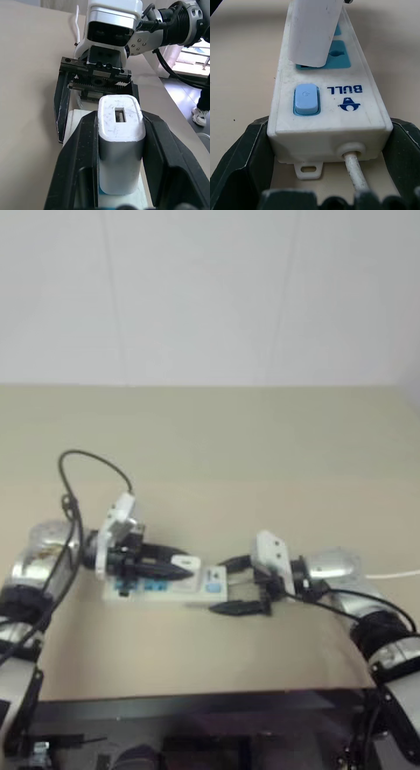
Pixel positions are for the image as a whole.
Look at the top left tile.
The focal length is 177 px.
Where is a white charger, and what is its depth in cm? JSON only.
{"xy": [120, 147], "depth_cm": 7.9}
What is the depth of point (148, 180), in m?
0.08
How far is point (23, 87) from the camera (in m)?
0.22
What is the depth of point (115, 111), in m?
0.09
